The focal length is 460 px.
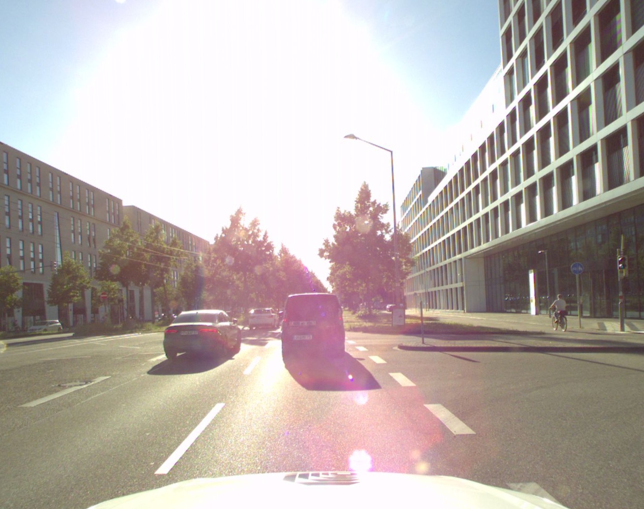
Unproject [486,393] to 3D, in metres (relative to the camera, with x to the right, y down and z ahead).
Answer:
(2.62, 2.19, 7.10)

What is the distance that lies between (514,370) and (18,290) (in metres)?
46.4

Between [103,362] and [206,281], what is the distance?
49059mm

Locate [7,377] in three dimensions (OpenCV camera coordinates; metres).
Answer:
(-7.45, 2.87, 10.44)

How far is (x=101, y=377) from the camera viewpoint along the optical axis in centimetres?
981

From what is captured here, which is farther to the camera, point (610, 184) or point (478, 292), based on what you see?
point (478, 292)

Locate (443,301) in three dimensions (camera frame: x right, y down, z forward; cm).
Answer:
(1793, 711, 6736)

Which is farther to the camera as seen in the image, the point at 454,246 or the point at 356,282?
the point at 454,246

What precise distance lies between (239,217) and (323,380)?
33.9m

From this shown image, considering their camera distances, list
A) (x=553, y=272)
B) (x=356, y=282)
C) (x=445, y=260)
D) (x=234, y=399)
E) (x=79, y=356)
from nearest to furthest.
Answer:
(x=234, y=399) → (x=79, y=356) → (x=553, y=272) → (x=356, y=282) → (x=445, y=260)

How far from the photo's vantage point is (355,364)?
10.6 metres

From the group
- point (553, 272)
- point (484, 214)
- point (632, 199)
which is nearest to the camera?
point (632, 199)

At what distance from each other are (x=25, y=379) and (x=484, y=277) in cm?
5076

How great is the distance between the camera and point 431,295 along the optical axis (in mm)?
75571

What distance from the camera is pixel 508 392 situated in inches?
279

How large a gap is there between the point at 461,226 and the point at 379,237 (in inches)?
850

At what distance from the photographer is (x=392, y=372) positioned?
9.31 m

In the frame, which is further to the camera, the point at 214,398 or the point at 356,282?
the point at 356,282

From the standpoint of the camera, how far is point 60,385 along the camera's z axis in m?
9.05

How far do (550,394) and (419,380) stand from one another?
2211mm

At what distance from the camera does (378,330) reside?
24.1 m

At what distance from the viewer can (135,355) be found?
14655 millimetres

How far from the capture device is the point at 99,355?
578 inches
